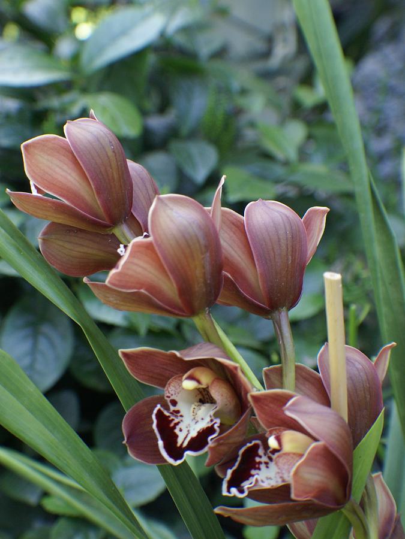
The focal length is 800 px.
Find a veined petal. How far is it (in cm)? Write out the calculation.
Position in the image: (187, 250)
Opposite edges: (169, 194), (206, 307)
Size in the image = sqrt((206 - 169)**2 + (307 - 194)**2) = 119 px
Actual size ~ 4.0 cm
Depth = focal length * actual size / size in the image = 800 * 4.0 / 119 = 26.9 cm
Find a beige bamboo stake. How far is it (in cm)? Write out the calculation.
Position in the image: (336, 342)
Opposite edges: (330, 271), (346, 421)
Size in the image = sqrt((346 - 330)**2 + (421 - 271)**2) = 151 px
Actual size ~ 5.0 cm
Depth = focal length * actual size / size in the image = 800 * 5.0 / 151 = 26.5 cm
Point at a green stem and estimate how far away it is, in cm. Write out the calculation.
Position in the image: (285, 347)
Opposite edges: (279, 309), (291, 390)
Size in the image = sqrt((291 - 279)**2 + (390 - 309)**2) = 82 px
Actual size ~ 3.1 cm
Depth = focal length * actual size / size in the image = 800 * 3.1 / 82 = 30.2 cm
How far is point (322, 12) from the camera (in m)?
0.349
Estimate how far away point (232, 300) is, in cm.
30.1
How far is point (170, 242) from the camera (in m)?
0.262
